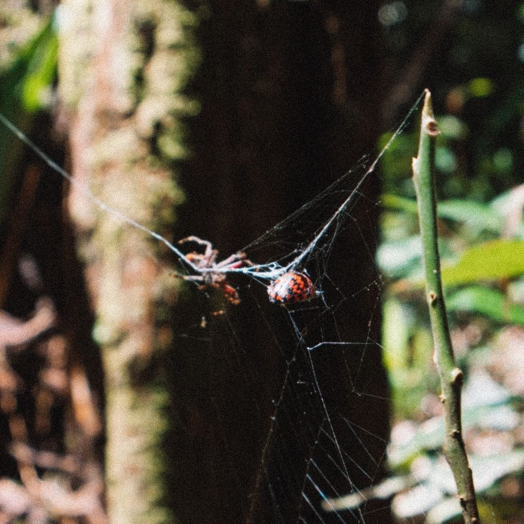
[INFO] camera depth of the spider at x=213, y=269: 13.5 cm.
